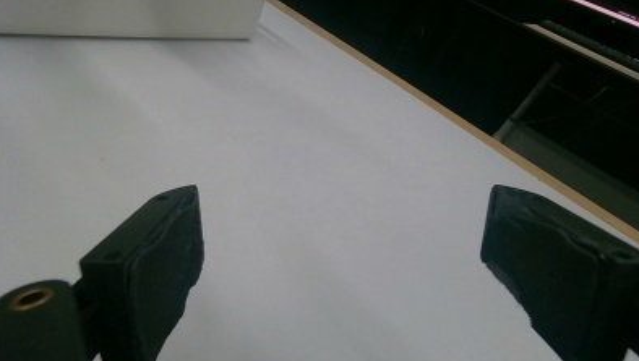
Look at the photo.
The scene depth at the spot at 109,167 is 7.9 in.
The camera's distance to the spot at 508,96 is greater than its distance to the spot at 93,46 by 58.5 in.
The camera sees the white bin at 122,12 at a depth of 11.8 in.
Seen from the camera, of the spot at 568,162 and the spot at 291,316 the further one is the spot at 568,162.
From the lens, the spot at 568,109 is about 62.3 in away.
